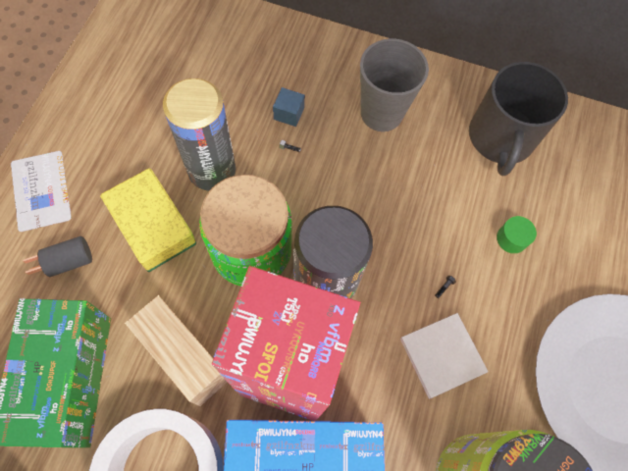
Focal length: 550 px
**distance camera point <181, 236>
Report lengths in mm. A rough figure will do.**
550

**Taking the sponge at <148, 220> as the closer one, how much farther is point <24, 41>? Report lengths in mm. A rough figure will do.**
1026

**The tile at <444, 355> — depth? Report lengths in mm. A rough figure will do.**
541

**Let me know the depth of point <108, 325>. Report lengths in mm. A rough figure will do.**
542

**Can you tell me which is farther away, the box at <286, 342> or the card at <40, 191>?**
card

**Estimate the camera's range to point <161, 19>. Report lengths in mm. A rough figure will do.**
687

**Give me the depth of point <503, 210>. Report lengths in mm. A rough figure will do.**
611

